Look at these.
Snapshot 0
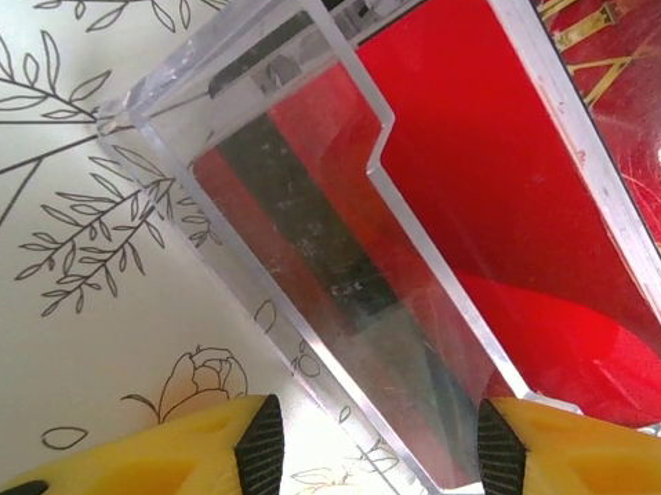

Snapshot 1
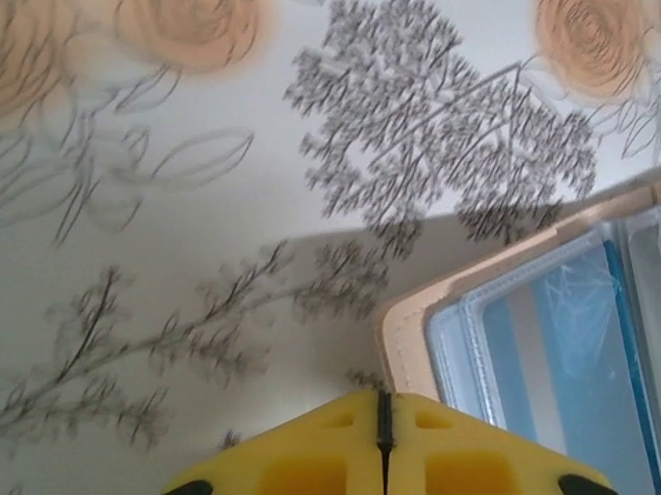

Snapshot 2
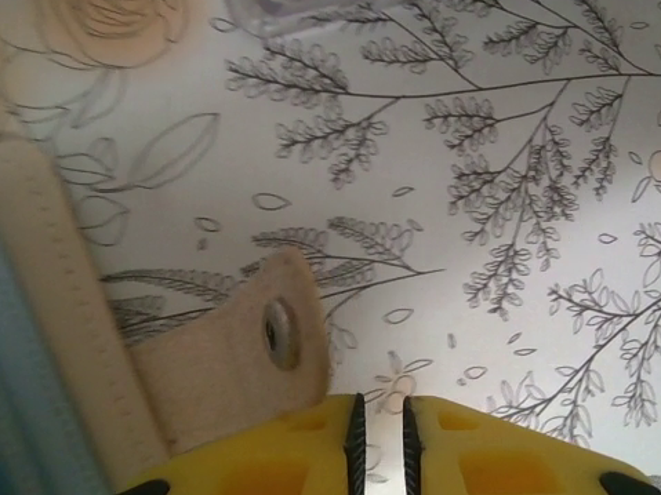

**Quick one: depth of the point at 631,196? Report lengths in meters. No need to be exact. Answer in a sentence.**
The point at 631,196 appears at a camera distance of 0.14 metres.

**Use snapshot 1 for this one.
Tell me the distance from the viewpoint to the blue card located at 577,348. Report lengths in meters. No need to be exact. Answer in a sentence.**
Along the camera's viewing axis, the blue card located at 577,348 is 0.13 metres out.

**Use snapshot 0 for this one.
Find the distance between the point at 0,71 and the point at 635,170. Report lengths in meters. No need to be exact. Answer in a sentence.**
A string stretched from the point at 0,71 to the point at 635,170 would measure 0.11 metres.

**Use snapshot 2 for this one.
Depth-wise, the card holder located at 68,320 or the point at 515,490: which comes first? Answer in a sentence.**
Of the card holder located at 68,320 and the point at 515,490, nearest the camera position is the point at 515,490.

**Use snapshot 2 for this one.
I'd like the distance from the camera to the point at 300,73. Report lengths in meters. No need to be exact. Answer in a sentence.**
Looking through the camera, the point at 300,73 is about 0.11 metres away.

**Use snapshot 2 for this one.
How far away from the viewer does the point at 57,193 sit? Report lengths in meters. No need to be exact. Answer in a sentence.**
The point at 57,193 has a depth from the camera of 0.10 metres.

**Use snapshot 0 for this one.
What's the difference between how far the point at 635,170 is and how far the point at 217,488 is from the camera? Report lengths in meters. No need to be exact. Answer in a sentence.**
Measured from the camera, the point at 635,170 sits behind the point at 217,488 by 0.03 metres.

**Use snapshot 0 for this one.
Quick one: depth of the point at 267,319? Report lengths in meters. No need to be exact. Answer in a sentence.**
The camera is separated from the point at 267,319 by 0.11 metres.

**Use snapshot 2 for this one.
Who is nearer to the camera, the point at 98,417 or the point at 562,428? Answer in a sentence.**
Checking the point at 98,417 against the point at 562,428, the one with less depth is the point at 98,417.

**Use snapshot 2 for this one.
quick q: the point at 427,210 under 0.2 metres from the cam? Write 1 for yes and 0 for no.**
1

